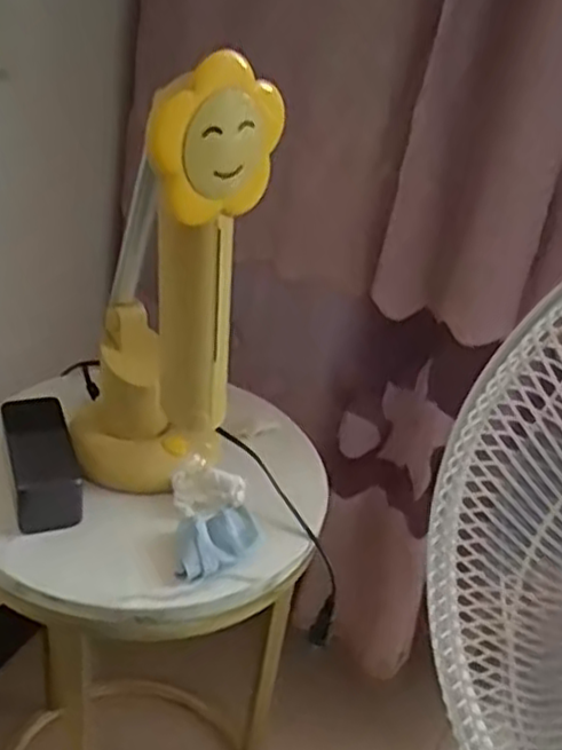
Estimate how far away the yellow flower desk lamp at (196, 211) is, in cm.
63.6
